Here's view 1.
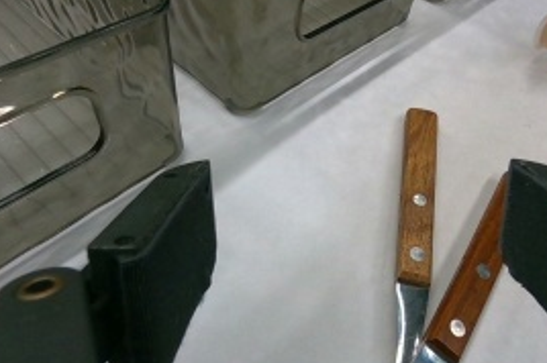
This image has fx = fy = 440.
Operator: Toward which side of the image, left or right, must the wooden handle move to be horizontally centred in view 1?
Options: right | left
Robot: left
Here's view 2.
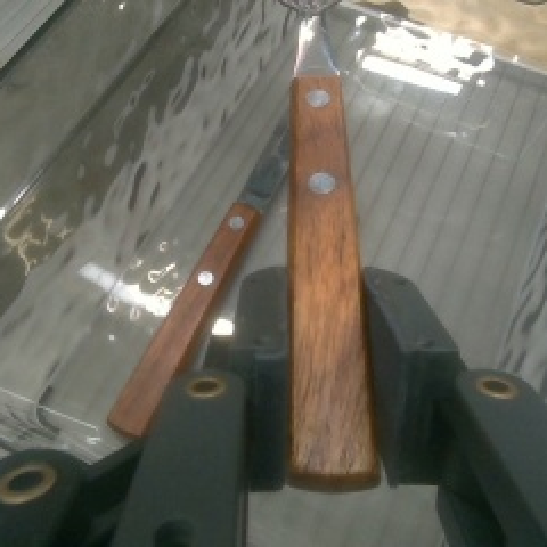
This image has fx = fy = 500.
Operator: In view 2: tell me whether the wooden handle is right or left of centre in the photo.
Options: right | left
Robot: left
